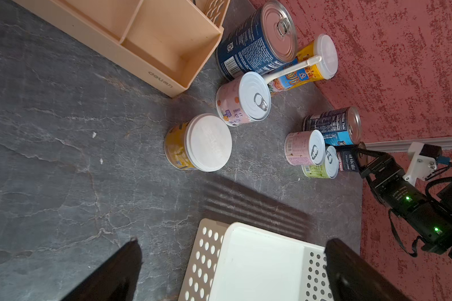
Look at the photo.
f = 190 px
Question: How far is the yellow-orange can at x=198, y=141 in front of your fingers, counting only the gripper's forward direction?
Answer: The forward offset of the yellow-orange can at x=198, y=141 from the gripper's fingertips along the gripper's axis is 134 mm.

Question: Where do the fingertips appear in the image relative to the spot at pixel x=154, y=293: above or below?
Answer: In the image, the fingertips are above the spot at pixel x=154, y=293.

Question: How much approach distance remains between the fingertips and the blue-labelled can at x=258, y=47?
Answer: Ignoring sideways offset, the blue-labelled can at x=258, y=47 is ahead of the fingertips along the approach axis by 244 mm.

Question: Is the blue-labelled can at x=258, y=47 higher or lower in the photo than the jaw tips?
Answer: The blue-labelled can at x=258, y=47 is higher in the photo.

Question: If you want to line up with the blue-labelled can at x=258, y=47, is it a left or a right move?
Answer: The side of the gripper that the blue-labelled can at x=258, y=47 is on is the right.

